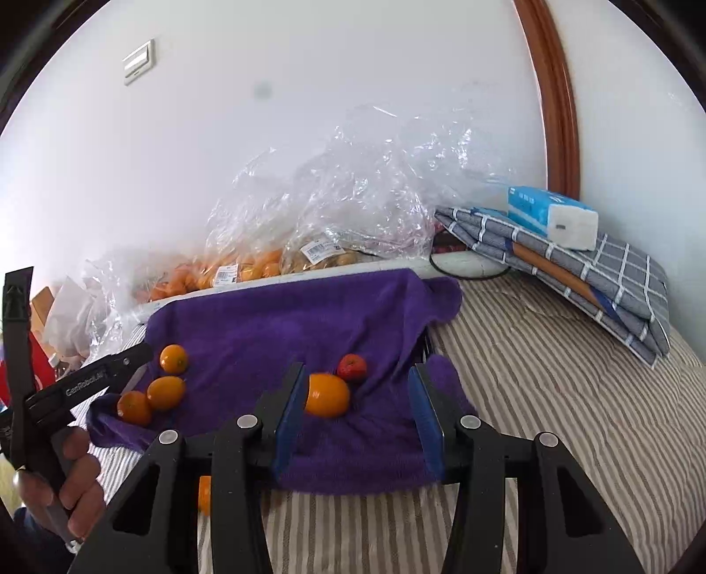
How must the towel located at (241, 339) translate in the camera frame (left/right, up/down, forward/back) to arrive where the large orange located at (329, 393) is? (Unit: m) Roughly is fine. Use signs: + is right and down and forward. Answer in JSON.

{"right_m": 0.11, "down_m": 0.02, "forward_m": -0.11}

left or right: which way does the towel located at (241, 339) go to reach the small red fruit located at (351, 369)? Answer in JSON.

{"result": "right"}

Is the small red fruit located at (351, 369) narrow enough for a 0.01 meters grip? Answer in JSON.

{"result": false}

